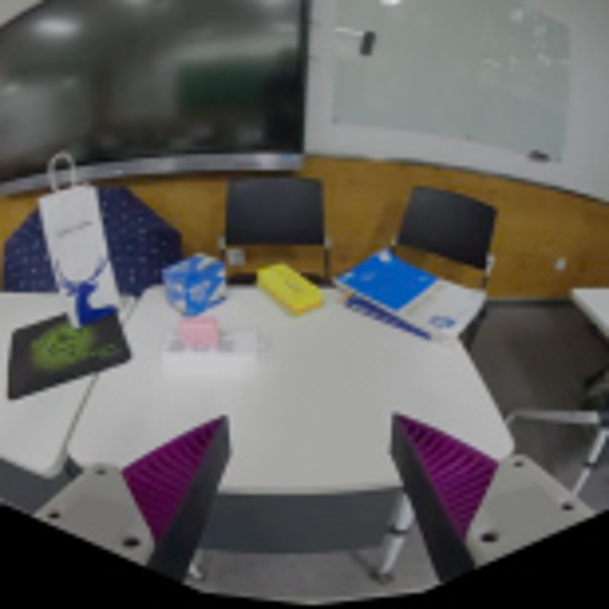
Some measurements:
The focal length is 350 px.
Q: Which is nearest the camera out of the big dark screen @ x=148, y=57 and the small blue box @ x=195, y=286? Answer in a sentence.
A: From the camera's viewpoint, the closer of the big dark screen @ x=148, y=57 and the small blue box @ x=195, y=286 is the small blue box.
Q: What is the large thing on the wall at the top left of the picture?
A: a dark screen
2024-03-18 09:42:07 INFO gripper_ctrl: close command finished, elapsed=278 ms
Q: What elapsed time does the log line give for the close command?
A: 278 ms
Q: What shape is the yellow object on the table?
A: It is a long rectangular block.
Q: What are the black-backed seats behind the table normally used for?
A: sitting on
